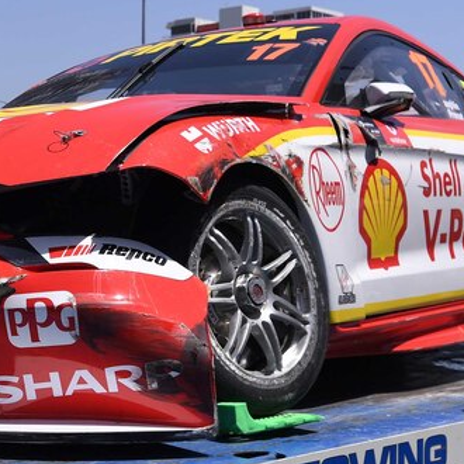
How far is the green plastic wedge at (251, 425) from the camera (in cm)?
350.6
